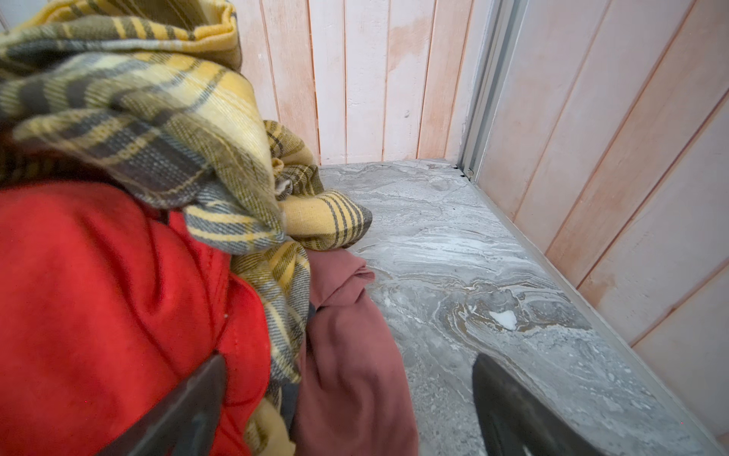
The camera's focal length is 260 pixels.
Q1. Point to the plaid, then give the depth in inches.
A1. <138, 118>, 3.1 in

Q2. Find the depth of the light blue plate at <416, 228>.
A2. The camera can't see the light blue plate from here.

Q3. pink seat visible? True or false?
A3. False

Q4. Give a pixel on the dull pink cloth, and its distance along the optical axis in inches.
A4. <347, 355>, 7.1 in

